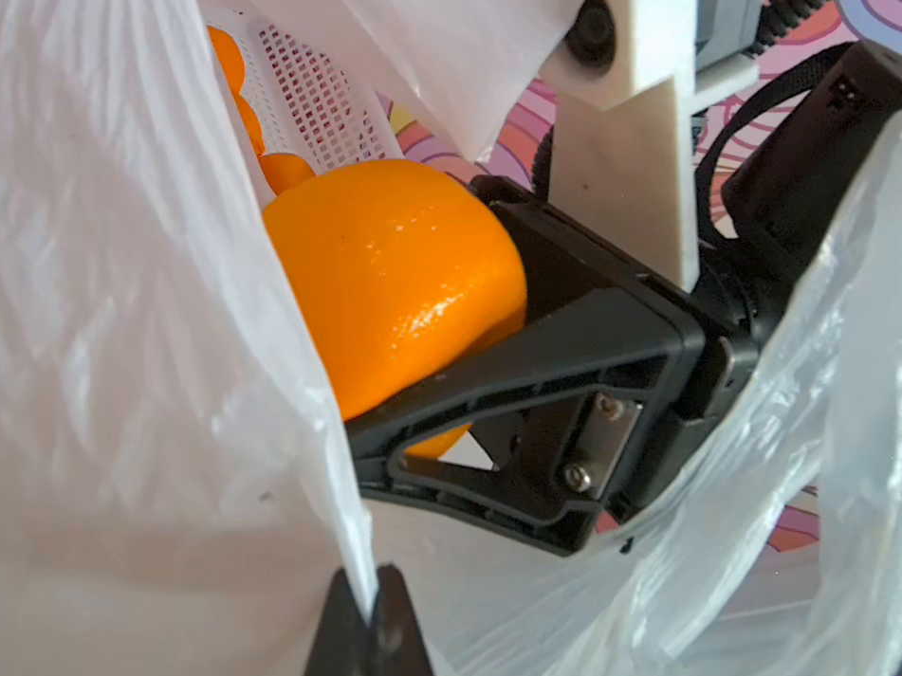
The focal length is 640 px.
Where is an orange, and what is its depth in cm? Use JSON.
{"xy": [396, 251], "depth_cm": 13.3}
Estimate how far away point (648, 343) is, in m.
0.15
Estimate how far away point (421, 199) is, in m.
0.14
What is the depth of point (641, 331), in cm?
14.8
